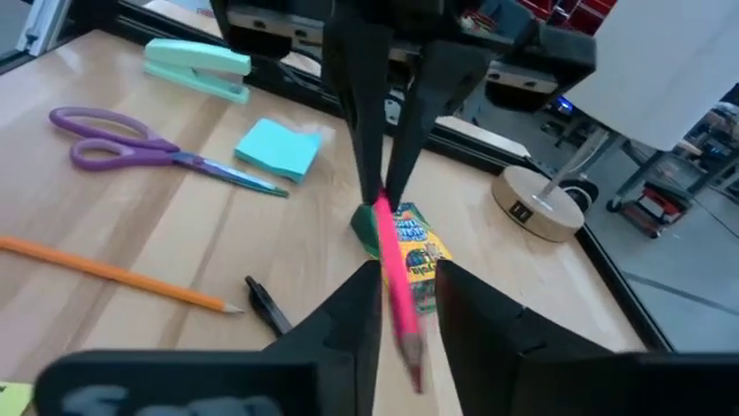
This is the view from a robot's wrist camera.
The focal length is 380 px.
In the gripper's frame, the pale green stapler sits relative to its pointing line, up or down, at 0.065 meters up.
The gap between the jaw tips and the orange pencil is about 0.257 meters.
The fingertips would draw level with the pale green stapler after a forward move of 0.371 meters.
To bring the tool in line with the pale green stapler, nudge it left.
